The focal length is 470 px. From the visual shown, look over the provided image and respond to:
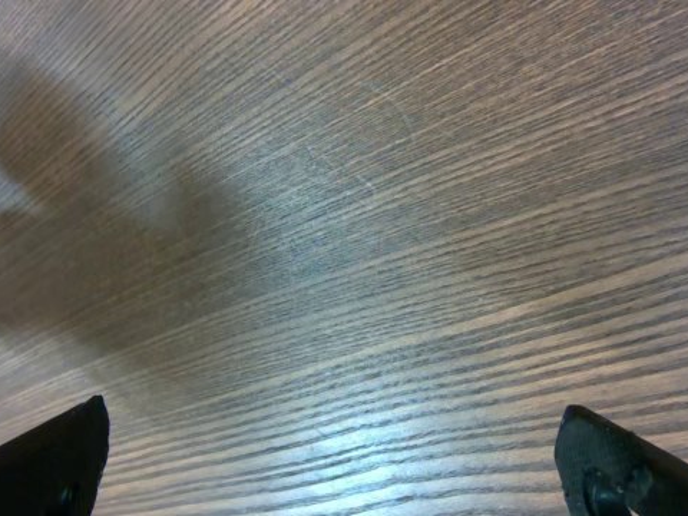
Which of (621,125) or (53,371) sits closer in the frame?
(621,125)

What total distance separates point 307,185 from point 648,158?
10.3 cm

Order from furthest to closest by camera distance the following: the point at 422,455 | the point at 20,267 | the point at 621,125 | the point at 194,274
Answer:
the point at 20,267, the point at 194,274, the point at 422,455, the point at 621,125

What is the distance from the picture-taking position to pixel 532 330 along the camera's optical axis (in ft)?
0.482

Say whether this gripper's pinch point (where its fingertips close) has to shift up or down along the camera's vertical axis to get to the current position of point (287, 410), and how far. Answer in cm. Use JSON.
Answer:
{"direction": "down", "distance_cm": 2.9}

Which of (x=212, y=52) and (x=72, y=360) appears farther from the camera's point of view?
(x=72, y=360)

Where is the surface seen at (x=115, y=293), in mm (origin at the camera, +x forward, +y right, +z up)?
(218, -109, -17)

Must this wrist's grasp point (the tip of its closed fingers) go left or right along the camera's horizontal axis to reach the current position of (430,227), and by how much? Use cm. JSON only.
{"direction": "right", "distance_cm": 3.1}

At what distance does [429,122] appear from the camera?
14.4 centimetres

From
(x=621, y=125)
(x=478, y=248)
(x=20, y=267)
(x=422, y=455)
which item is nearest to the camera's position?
(x=621, y=125)

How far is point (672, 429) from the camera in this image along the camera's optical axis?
138 millimetres

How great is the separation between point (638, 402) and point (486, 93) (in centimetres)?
10.2

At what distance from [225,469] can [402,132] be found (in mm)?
172

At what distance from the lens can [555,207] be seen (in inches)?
5.36

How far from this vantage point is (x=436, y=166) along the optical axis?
14.7 centimetres

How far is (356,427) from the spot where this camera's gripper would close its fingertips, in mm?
93

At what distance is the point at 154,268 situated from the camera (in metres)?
0.204

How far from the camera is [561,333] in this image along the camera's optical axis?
0.144 meters

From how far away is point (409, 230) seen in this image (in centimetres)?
15.5

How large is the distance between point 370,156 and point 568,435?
99 mm

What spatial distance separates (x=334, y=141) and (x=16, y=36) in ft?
0.539

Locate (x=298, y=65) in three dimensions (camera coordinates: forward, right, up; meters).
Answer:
(0.156, -0.015, 0.065)

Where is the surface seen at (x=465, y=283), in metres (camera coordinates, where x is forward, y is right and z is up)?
(0.152, 0.039, -0.008)

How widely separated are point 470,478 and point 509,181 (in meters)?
0.106

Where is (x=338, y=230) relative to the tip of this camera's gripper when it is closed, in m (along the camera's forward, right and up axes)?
(0.070, 0.001, 0.045)

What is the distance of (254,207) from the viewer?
0.578 feet

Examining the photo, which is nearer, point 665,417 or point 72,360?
point 665,417
